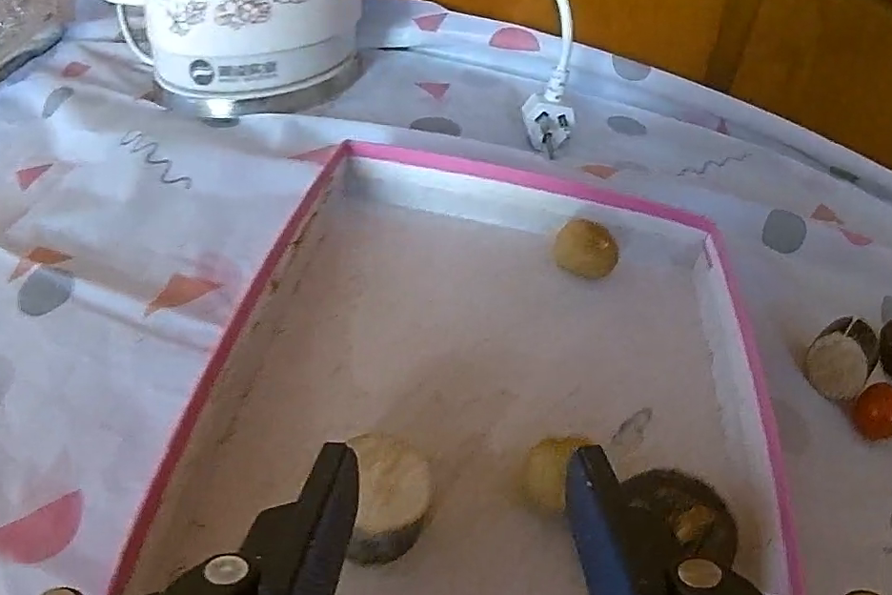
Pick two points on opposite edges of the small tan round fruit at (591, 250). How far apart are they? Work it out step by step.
Real span ≈ 3.0 cm
Opposite edges: (555, 236), (616, 261)
Apparent span = √((616 − 555)² + (261 − 236)²) = 66 px
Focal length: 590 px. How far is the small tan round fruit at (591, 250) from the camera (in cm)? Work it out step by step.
Depth = focal length × real span ÷ apparent span = 590 × 3.0 ÷ 66 = 26.8 cm
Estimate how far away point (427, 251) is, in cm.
26.3
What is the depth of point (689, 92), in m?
0.408
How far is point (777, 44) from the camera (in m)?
0.391
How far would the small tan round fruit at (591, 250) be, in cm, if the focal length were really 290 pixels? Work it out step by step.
Depth = focal length × real span ÷ apparent span = 290 × 3.0 ÷ 66 = 13.2 cm
